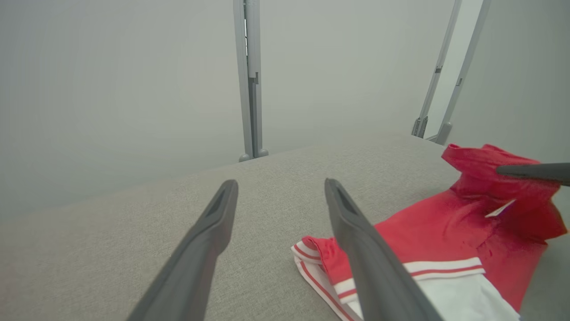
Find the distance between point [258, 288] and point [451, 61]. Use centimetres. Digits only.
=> 134.8
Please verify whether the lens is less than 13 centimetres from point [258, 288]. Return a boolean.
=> False
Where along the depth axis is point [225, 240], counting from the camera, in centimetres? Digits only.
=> 8.2
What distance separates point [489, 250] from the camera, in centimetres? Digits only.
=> 23.5
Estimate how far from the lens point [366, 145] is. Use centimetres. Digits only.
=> 53.0
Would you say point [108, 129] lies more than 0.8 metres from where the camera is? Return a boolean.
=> False
